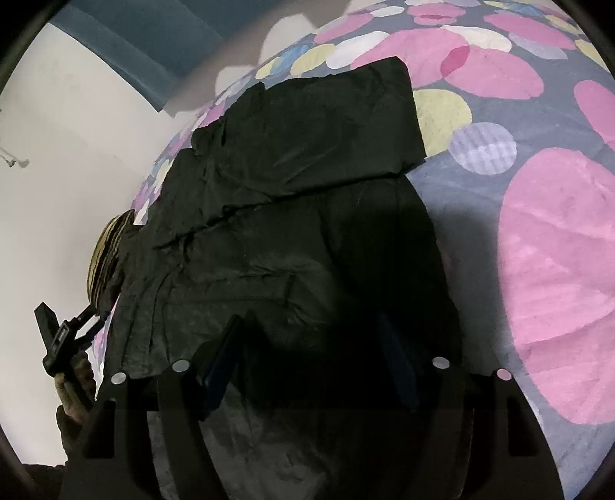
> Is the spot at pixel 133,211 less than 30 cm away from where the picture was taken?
Nope
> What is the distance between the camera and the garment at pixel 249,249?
~15.4 cm
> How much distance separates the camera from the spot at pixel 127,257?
~37.2 cm
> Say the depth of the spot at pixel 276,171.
~17.1 cm
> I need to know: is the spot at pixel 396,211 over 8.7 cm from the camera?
Yep
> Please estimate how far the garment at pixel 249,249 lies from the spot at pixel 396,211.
~9.6 cm
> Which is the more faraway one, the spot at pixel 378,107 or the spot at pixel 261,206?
The spot at pixel 261,206
